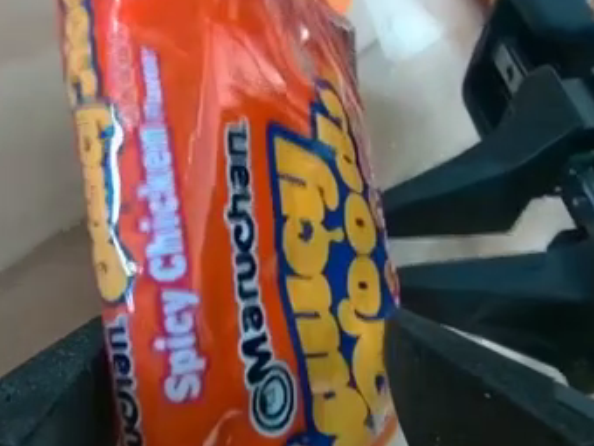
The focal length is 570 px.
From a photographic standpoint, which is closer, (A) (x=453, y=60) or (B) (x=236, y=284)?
(B) (x=236, y=284)

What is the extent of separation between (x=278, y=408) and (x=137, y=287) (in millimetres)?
31

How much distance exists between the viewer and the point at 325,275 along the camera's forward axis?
10.7cm

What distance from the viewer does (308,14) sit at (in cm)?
12.3

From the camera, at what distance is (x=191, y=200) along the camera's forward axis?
8.6 centimetres

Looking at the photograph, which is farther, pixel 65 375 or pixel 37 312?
pixel 37 312

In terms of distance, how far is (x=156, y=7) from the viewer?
86mm

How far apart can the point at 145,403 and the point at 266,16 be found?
0.231 feet

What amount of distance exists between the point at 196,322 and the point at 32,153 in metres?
0.059

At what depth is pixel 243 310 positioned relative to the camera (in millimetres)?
89

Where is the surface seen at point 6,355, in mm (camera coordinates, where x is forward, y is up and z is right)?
(104, -26, -58)

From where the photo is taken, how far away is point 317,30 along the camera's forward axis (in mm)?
127

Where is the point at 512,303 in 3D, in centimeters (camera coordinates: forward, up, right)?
(17.0, -2.3, 6.0)

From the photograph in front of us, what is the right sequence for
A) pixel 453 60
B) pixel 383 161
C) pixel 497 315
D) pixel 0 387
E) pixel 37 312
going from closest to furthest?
pixel 0 387 < pixel 37 312 < pixel 497 315 < pixel 383 161 < pixel 453 60

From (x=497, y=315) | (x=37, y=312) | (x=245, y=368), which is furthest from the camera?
(x=497, y=315)

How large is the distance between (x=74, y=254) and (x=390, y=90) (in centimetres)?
16.7

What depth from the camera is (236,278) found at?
0.089m

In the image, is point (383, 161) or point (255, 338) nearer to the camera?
point (255, 338)

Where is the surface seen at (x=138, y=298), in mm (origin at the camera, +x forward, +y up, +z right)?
(82, -11, -24)

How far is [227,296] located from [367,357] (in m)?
0.037

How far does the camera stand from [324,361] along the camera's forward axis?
10.2 cm

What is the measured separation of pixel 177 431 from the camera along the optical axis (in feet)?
0.269
